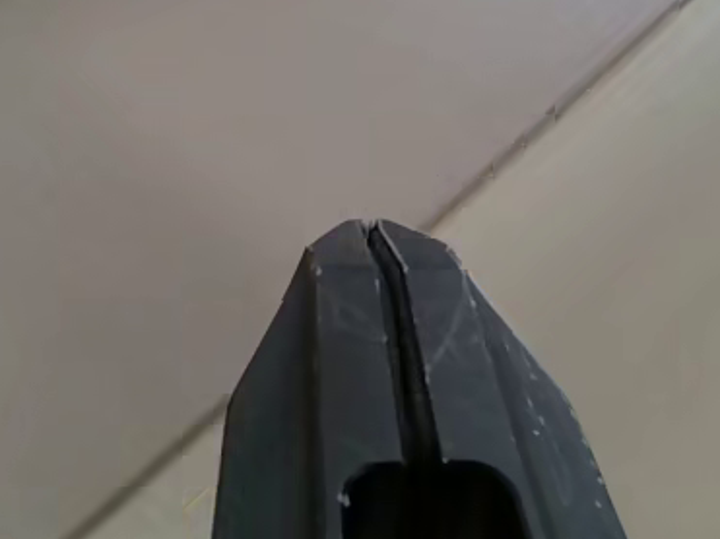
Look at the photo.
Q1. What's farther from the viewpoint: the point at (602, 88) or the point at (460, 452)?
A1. The point at (602, 88)

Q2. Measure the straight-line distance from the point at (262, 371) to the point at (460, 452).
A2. Approx. 0.021 m

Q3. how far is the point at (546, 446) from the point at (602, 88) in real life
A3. Approx. 0.182 m

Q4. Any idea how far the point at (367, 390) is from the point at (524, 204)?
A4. Approx. 0.146 m

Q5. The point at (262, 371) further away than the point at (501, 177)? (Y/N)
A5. N

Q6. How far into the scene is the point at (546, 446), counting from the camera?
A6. Approx. 0.066 m

